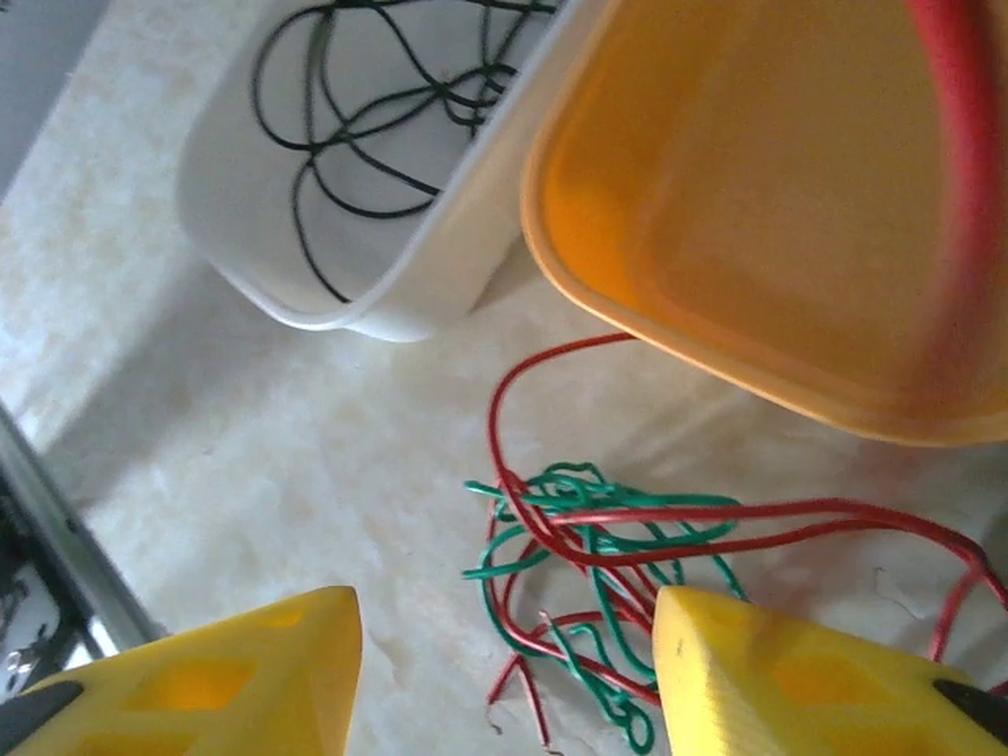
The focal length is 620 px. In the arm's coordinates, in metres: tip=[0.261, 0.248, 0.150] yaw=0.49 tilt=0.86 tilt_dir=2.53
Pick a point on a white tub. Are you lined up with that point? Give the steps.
White tub: at (402, 300)
Spot straight below the gripper: (691, 591)
Offset right in the picture ≈ -0.084 m
Offset up in the picture ≈ 0.102 m
Picture right, in the arm's axes = (cos(yaw), sin(yaw)) = (cos(0.49), sin(0.49)) = (0.882, 0.471)
Picture up, in the arm's axes = (-sin(yaw), cos(yaw)) = (-0.471, 0.882)
Move = offset right × picture right + offset up × picture up = -0.084 × (0.882, 0.471) + 0.102 × (-0.471, 0.882) = (-0.122, 0.050) m
Target = tip + move = (0.261, 0.248) + (-0.122, 0.050) = (0.139, 0.298) m
Distance to move = √((-0.122)² + 0.050²) = 0.132 m
Lined up (within 0.02 m)? 0.132 ≥ 0.02, so no
